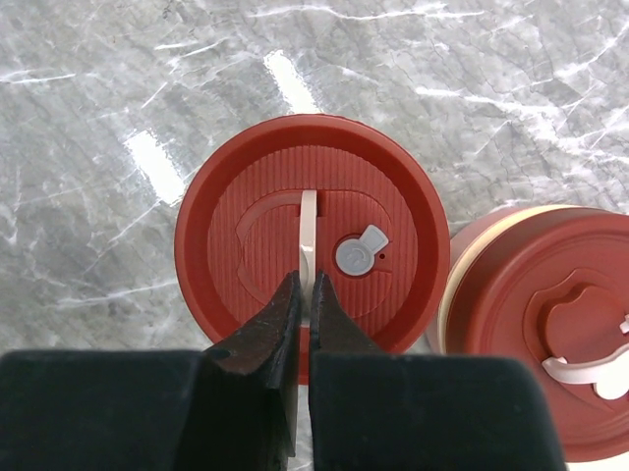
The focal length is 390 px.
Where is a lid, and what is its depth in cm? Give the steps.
Position in the image: (237, 235)
Opposite edges: (177, 222), (448, 238)
Apparent size = sqrt((448 - 177)**2 + (238 - 222)**2) = 271 px
Actual size ~ 11.1 cm
Distance = focal length * actual size / apparent size = 390 * 11.1 / 271 = 16.0 cm
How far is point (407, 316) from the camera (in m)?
0.16
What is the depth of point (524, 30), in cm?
21.9
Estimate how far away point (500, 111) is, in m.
0.22
